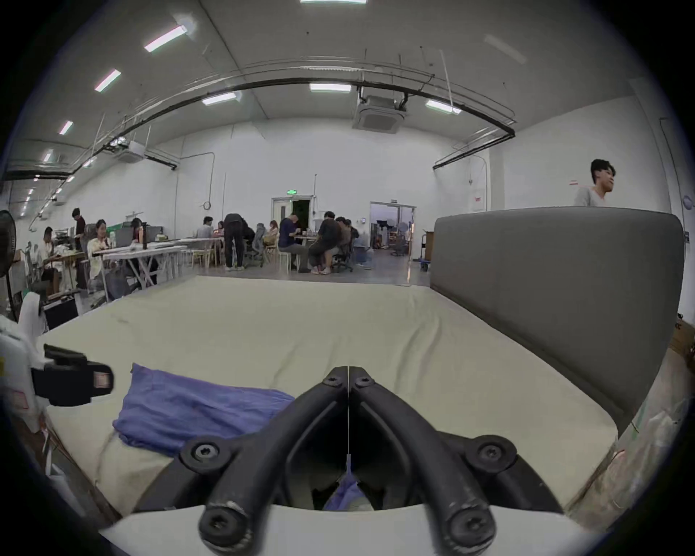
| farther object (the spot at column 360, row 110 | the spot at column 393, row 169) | The spot at column 393, row 169 |
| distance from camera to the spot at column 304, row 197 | 6.7 m |
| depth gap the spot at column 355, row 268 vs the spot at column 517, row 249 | 4.7 m |
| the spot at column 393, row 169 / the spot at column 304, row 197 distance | 3.4 m |
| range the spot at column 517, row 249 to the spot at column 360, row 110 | 4.0 m |
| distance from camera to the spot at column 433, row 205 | 7.1 m |
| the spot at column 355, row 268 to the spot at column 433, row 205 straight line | 4.3 m |
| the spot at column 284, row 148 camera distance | 6.2 m |
